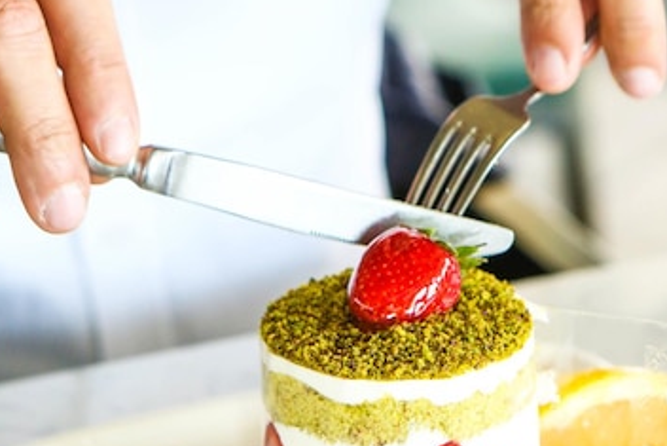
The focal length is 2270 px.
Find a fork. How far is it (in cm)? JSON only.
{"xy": [474, 145], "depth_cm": 65.5}
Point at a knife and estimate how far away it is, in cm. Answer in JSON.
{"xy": [285, 198], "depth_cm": 59.2}
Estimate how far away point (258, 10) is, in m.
0.81
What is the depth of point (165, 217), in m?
0.81
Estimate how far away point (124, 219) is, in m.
0.79
